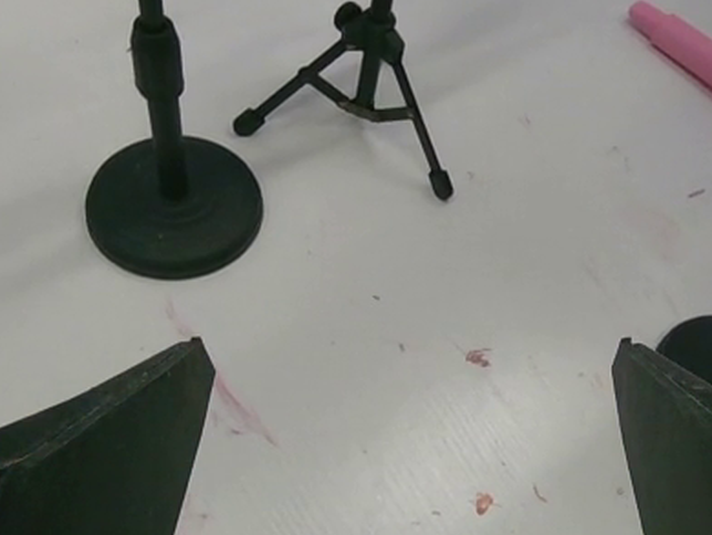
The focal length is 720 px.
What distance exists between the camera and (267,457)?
1.332ft

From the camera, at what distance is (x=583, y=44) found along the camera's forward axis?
2.113 ft

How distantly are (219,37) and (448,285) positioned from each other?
0.920ft

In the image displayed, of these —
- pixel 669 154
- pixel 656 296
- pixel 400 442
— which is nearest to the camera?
pixel 400 442

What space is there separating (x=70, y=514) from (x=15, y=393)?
347 millimetres

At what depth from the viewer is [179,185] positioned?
1.527 ft

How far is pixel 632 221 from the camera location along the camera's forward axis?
533mm

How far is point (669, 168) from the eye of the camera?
570 mm

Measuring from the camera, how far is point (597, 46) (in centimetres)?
64.6

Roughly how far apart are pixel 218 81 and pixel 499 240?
246 millimetres

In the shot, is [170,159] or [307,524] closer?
[307,524]

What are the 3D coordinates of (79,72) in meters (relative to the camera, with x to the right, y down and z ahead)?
(-0.201, -0.143, 0.548)

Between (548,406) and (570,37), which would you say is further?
(570,37)

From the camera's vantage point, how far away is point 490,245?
505 mm

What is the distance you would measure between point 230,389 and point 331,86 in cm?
22.7

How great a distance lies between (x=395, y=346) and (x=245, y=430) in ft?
0.34

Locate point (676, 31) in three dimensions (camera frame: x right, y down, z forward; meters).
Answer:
(0.297, -0.220, 0.634)

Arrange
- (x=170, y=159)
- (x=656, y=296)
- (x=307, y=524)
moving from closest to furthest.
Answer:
(x=307, y=524)
(x=170, y=159)
(x=656, y=296)

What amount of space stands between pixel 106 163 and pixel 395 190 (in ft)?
0.64

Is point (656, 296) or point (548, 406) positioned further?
point (656, 296)

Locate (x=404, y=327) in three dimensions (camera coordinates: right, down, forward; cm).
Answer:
(3.2, 3.9, 46.0)

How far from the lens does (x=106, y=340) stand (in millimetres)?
434

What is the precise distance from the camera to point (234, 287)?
46.3 cm
